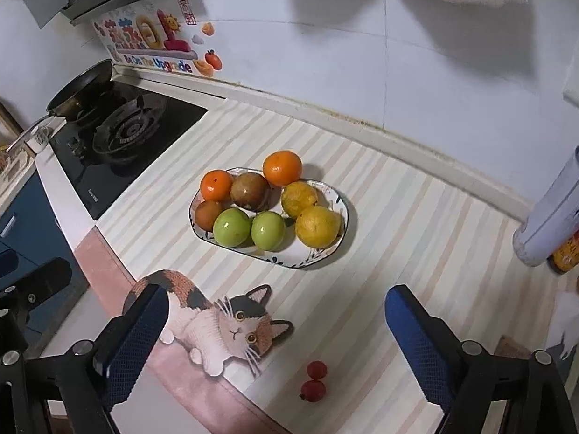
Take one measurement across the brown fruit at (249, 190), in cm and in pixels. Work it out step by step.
Real span: about 5.6 cm
Endpoints: (233, 184), (265, 196)
Span in the image = sqrt((265 - 233)^2 + (196 - 184)^2) = 34 px
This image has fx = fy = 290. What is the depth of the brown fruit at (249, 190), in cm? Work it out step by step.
Depth = focal length * real span / span in the image = 290 * 5.6 / 34 = 47.8 cm
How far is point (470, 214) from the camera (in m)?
0.411
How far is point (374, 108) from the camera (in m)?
0.465
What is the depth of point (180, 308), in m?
0.431
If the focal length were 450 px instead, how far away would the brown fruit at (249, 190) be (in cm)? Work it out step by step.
Depth = focal length * real span / span in the image = 450 * 5.6 / 34 = 74.1 cm
